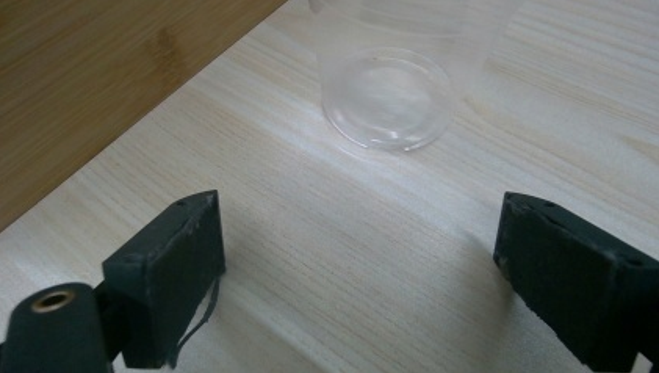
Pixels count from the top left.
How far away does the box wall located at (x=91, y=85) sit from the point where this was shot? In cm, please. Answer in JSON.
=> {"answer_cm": 10.5}
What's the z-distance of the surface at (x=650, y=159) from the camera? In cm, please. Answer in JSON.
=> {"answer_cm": 11.6}
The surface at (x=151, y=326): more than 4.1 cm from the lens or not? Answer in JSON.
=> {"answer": true}
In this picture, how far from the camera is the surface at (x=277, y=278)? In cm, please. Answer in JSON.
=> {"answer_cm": 9.9}
